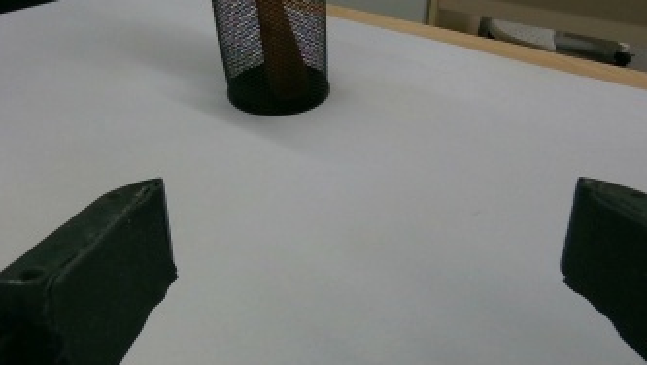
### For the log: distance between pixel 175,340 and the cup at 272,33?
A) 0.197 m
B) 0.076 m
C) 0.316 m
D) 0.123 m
A)

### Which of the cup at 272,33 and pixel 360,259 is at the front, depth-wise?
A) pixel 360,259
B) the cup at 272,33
A)

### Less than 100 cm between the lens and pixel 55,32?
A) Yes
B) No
A)

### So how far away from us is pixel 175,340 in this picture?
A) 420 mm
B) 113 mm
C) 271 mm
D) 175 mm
D)

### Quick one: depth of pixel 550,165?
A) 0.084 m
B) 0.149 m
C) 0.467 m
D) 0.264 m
D)

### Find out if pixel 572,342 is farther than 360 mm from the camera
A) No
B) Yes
A)

